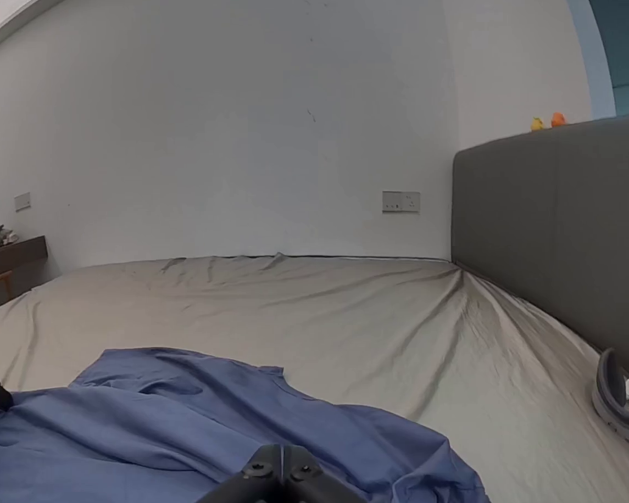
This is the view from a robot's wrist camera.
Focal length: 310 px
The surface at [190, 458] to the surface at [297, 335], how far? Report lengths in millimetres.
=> 363
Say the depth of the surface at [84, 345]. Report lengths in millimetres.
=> 541
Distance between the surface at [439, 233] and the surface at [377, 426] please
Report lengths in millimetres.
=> 1247
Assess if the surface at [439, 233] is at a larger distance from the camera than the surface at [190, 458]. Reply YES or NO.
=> YES
